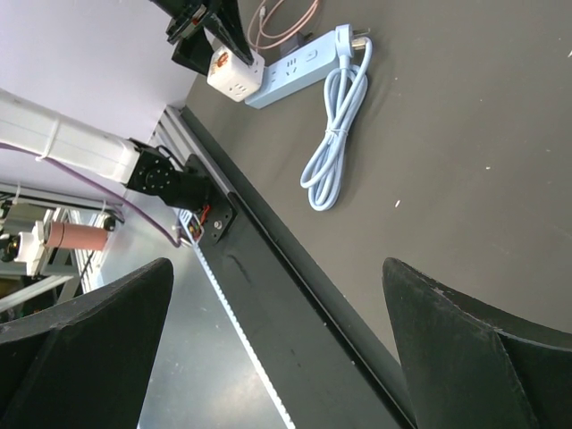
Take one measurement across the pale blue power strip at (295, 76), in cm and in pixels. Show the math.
Physical span ~ 5.0 cm
Edges: (285, 57), (302, 89)
Span in pixels = sqrt((302 - 285)**2 + (89 - 57)**2) = 36 px
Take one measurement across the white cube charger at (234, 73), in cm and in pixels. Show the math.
Physical span ~ 7.5 cm
Edges: (209, 70), (262, 78)
Span in pixels = sqrt((262 - 209)**2 + (78 - 70)**2) = 54 px
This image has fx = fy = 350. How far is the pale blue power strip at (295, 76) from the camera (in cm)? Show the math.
Depth = focal length * physical span / span in pixels = 350 * 5.0 / 36 = 48.6 cm
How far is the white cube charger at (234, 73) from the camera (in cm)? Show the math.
Depth = focal length * physical span / span in pixels = 350 * 7.5 / 54 = 48.6 cm
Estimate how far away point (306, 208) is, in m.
0.453
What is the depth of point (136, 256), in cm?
78.5
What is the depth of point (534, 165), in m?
0.285
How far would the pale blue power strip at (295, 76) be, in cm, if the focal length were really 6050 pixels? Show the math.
Depth = focal length * physical span / span in pixels = 6050 * 5.0 / 36 = 840.3 cm
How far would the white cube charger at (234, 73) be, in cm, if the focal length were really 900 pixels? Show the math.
Depth = focal length * physical span / span in pixels = 900 * 7.5 / 54 = 125.0 cm
